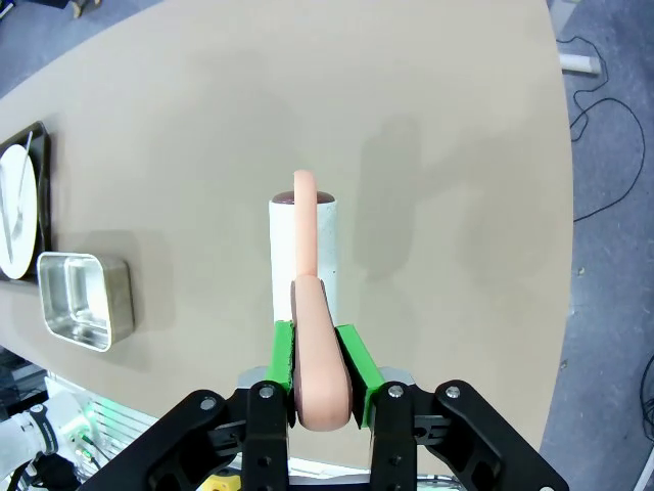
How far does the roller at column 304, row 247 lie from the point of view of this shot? 0.192m, roughly.
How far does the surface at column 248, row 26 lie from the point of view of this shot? 0.366m, roughly.
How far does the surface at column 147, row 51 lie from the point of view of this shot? 0.411m, roughly.
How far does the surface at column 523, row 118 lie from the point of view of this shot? 0.297m, roughly.
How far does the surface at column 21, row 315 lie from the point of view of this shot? 0.571m, roughly.
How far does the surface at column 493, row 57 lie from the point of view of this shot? 0.298m, roughly.
